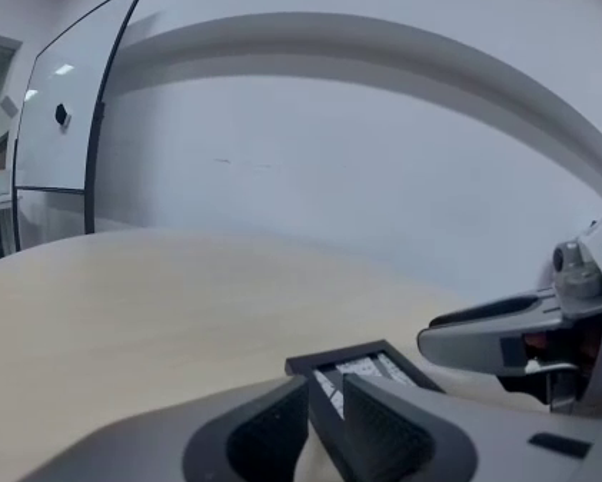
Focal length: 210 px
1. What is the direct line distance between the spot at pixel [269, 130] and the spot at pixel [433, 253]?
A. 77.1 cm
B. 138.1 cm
A
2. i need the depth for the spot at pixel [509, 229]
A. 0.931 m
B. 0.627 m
B
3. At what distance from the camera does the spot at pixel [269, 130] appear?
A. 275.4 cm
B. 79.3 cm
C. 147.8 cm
B
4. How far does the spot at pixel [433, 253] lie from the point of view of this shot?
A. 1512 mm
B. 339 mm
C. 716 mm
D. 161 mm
C
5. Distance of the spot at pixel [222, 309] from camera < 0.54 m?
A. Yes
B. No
A
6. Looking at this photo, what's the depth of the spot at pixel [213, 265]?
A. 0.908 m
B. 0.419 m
B
